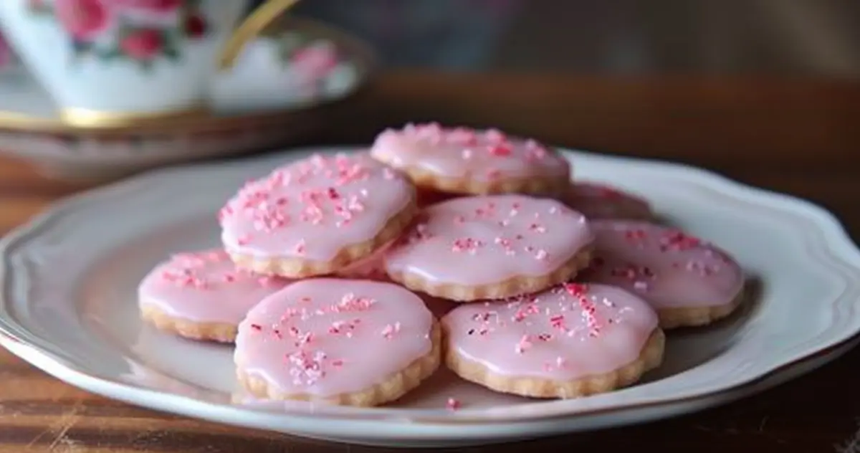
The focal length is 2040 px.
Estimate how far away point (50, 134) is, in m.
0.740
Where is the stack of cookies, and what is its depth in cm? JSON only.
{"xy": [440, 274], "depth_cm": 57.2}
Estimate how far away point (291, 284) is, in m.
0.584
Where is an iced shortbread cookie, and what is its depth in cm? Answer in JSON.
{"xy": [555, 342], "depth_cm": 55.1}
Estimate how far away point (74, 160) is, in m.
0.755
